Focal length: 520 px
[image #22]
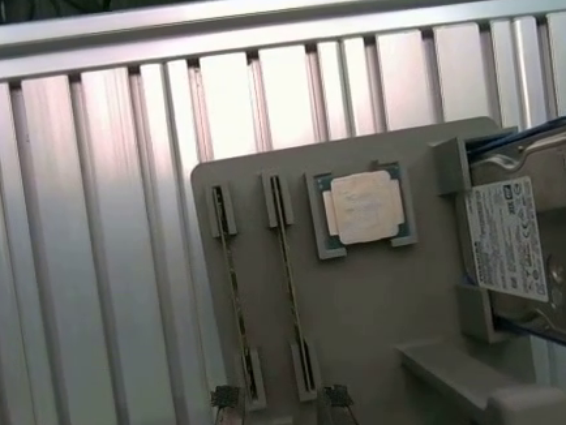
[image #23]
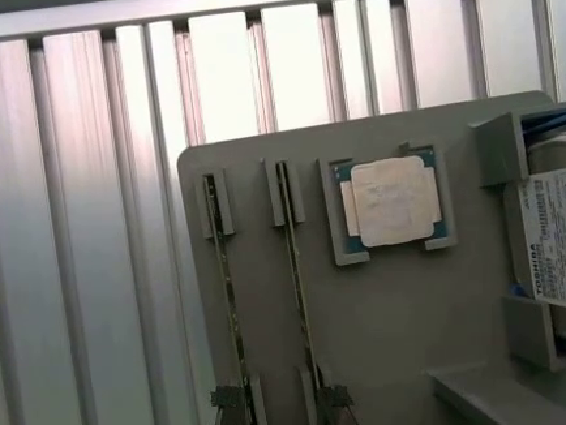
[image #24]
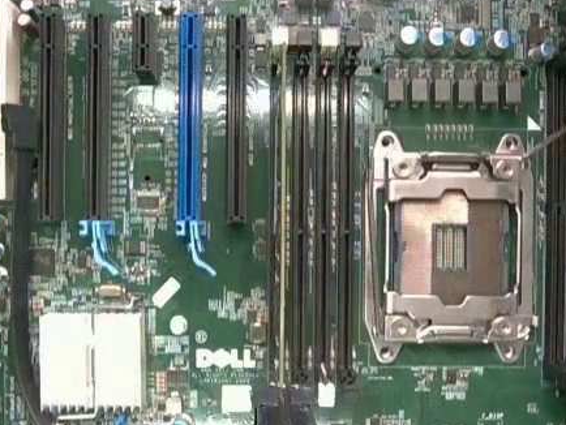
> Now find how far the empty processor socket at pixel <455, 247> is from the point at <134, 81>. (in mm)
161 mm
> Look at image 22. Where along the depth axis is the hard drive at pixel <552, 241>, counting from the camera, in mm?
242 mm
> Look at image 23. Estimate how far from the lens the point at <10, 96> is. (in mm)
277 mm
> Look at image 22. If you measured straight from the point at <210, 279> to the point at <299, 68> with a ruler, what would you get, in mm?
154 mm
